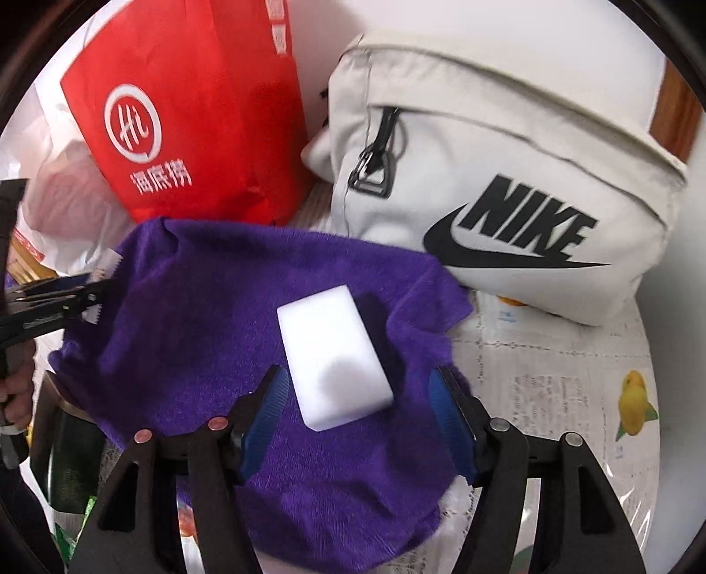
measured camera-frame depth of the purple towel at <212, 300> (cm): 21.4
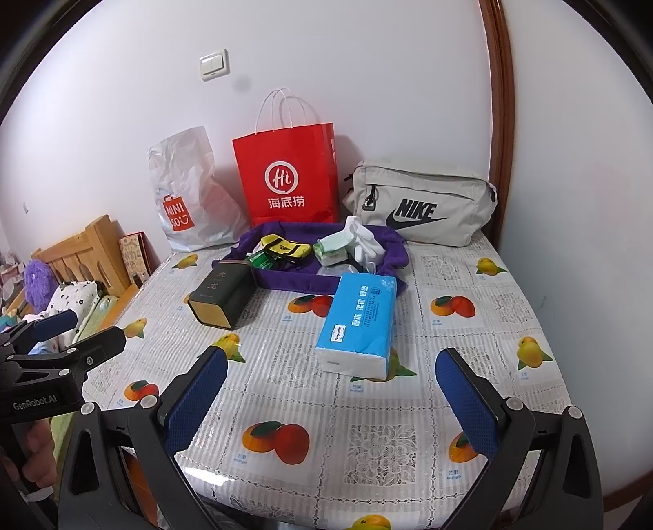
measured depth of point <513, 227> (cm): 58.7
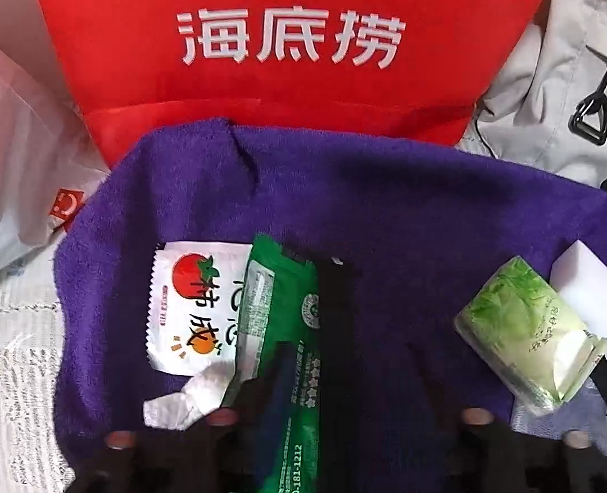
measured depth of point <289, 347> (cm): 12.0
